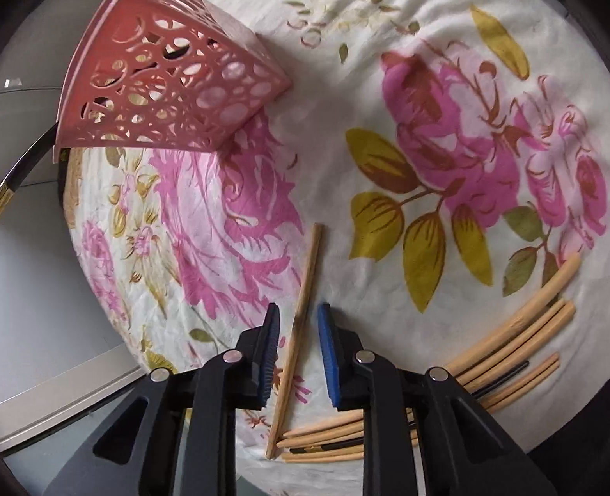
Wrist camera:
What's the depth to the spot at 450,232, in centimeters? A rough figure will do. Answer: 9 cm
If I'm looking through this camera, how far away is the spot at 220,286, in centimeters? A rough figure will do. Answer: 15 cm
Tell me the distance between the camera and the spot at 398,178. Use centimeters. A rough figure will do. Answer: 10 cm
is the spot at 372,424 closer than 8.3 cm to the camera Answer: yes
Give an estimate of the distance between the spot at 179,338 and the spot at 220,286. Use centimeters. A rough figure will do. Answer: 9 cm
